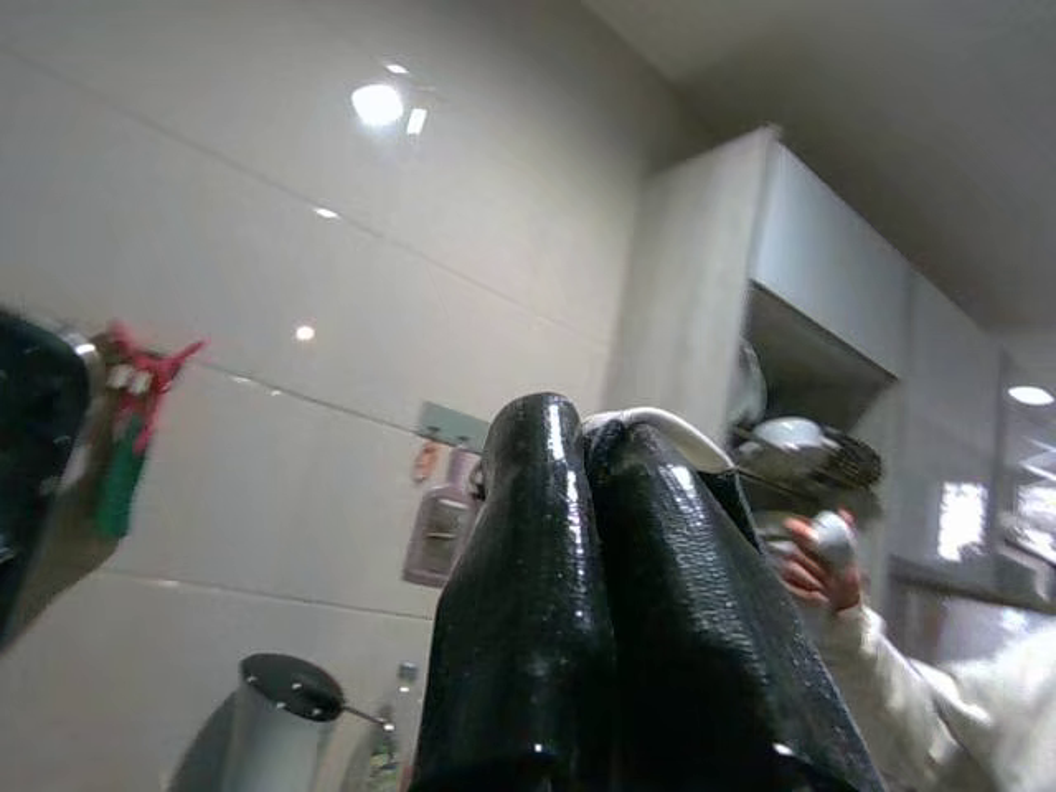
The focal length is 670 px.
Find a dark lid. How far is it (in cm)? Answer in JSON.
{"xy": [291, 683], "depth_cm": 81.0}
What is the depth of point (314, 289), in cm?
89.8
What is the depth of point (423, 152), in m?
1.000
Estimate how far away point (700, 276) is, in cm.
110.2
